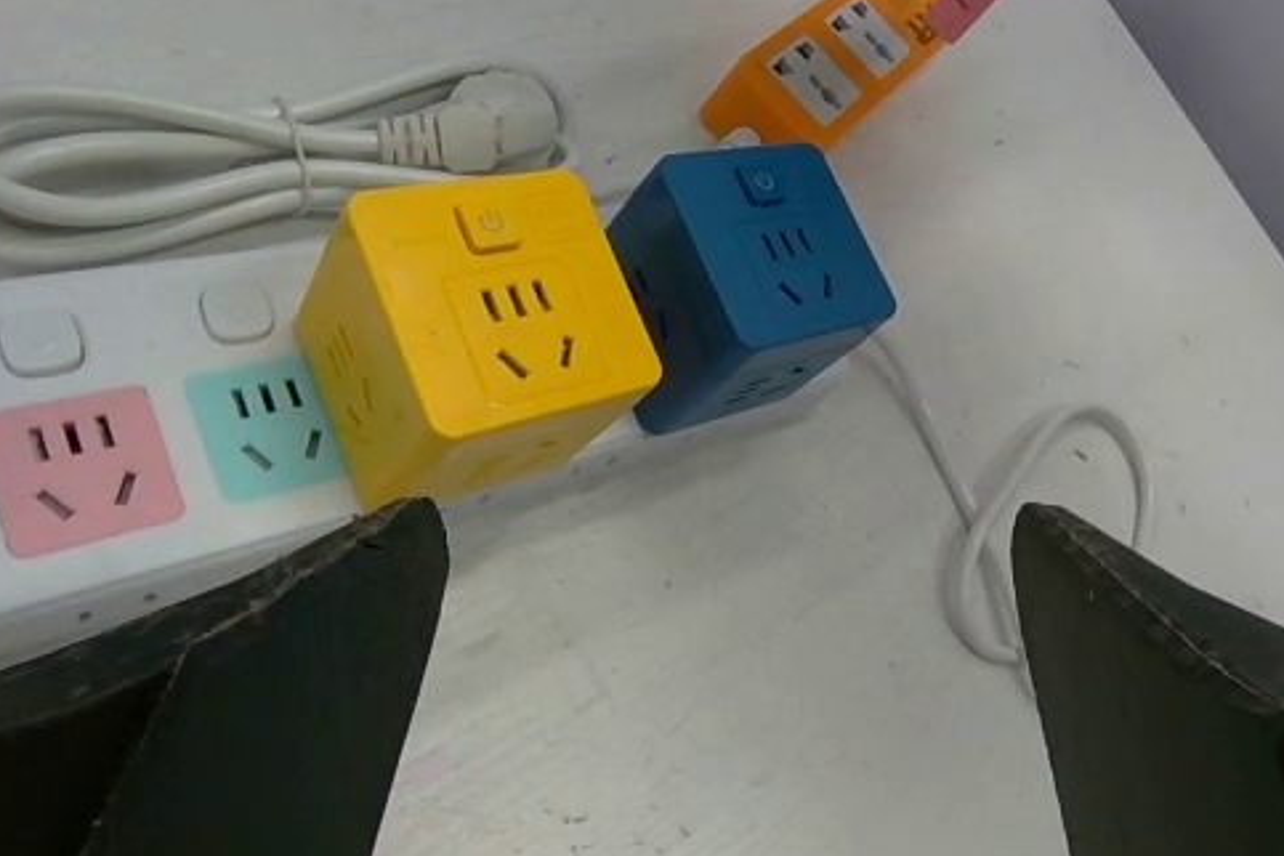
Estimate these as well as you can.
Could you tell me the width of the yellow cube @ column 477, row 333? roughly 78 millimetres
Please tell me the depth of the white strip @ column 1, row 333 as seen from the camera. About 228 millimetres from the camera.
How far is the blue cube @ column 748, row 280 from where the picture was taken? About 272 millimetres.
